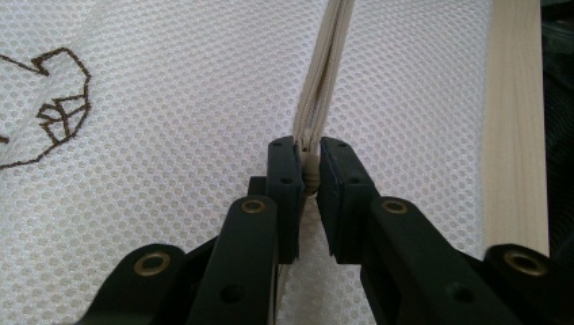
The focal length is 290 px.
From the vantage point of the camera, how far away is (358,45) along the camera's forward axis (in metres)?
0.151

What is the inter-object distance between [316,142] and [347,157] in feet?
0.086

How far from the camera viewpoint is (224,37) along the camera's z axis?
14.4 centimetres

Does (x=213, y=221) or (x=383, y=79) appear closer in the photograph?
(x=213, y=221)

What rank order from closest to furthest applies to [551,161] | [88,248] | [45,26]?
[88,248] → [45,26] → [551,161]

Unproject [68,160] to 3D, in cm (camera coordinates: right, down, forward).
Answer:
(-9.0, -0.1, 11.9)

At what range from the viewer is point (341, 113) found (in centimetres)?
13.7

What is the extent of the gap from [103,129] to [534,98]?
0.683 ft

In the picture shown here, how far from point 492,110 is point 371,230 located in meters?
0.118

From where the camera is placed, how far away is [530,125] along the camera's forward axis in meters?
0.145

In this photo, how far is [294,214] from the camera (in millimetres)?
79

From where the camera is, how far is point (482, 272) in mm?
60

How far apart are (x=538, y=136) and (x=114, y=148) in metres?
0.197

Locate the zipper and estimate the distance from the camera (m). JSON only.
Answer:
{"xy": [325, 75], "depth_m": 0.143}

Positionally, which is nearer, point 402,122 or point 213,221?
point 213,221

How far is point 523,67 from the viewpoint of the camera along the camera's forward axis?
0.156 meters

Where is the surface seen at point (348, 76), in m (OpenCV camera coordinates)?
(0.030, -0.042, 0.144)

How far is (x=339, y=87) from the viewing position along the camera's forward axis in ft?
0.464
